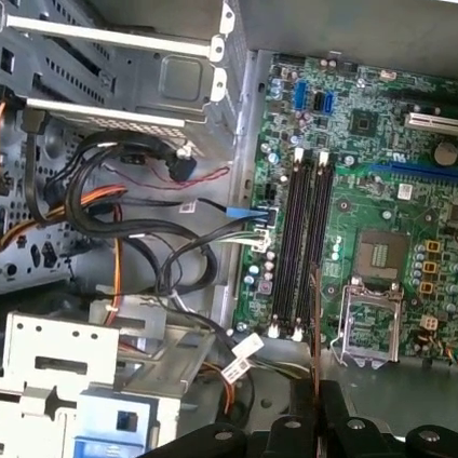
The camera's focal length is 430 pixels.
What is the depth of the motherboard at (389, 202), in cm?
36.4
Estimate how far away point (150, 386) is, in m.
0.243
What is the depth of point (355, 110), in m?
0.363
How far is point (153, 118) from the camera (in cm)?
23.6
